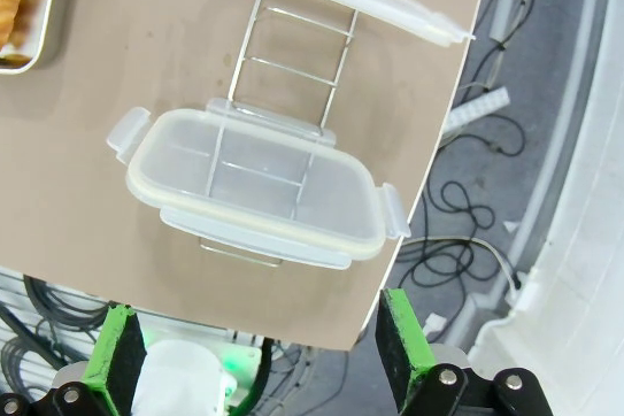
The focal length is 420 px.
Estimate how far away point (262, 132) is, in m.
0.36
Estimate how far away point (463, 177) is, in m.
1.34
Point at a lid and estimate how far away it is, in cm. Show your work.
Location: (235, 182)
Edges: (138, 148), (400, 235)
Size in pixels = √((400 − 138)² + (235 − 148)²) = 276 px
Physical size ≈ 20.0 cm
Depth = focal length × physical size / size in pixels = 420 × 20.0 / 276 = 30.4 cm
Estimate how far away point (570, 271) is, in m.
1.17
